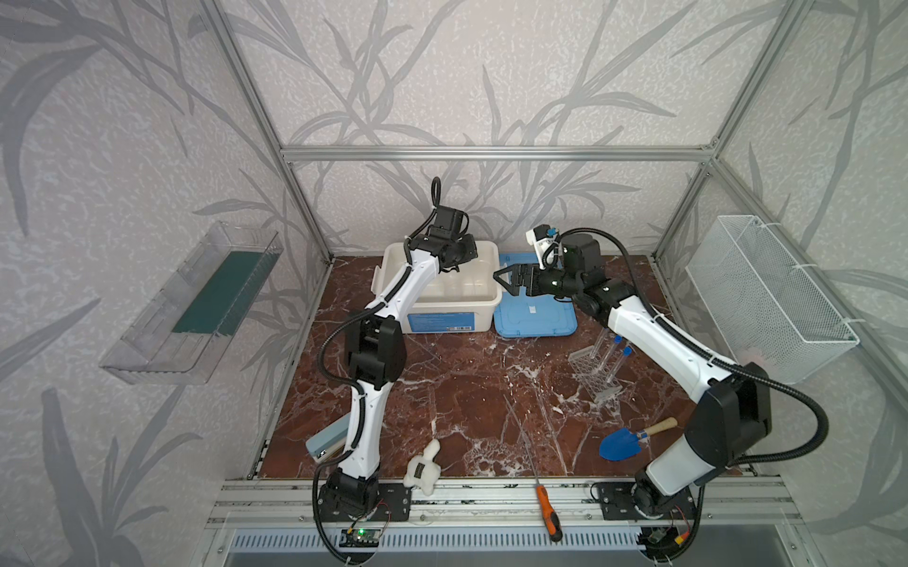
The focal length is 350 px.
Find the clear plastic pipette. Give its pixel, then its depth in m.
(525, 436), 0.840 m
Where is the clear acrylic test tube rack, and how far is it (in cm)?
(598, 373), 94.3 cm
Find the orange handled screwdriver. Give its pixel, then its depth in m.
(552, 521), 0.707 m
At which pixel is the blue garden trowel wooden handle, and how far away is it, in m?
(621, 443), 0.841 m
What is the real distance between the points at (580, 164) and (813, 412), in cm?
80.1
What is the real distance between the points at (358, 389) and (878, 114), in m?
1.01
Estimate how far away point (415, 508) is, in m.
0.75
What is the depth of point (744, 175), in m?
0.89
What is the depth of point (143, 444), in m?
0.60
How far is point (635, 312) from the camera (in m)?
0.56
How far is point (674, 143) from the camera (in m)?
0.97
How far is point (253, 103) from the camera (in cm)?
84.0
